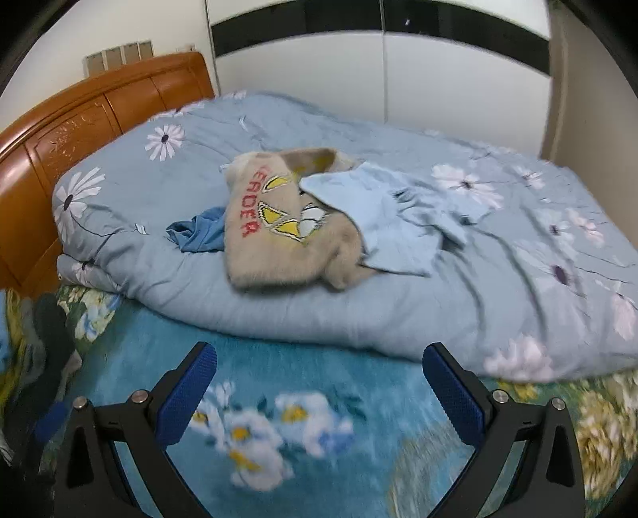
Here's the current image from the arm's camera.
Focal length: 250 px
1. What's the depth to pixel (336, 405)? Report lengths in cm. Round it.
~27 cm
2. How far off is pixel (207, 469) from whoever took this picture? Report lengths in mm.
~209 mm
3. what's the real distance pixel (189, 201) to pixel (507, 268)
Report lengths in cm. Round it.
~71 cm
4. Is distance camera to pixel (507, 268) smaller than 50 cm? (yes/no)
yes
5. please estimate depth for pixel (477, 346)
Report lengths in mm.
~251 mm
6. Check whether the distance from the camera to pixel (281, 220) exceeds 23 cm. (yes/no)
yes
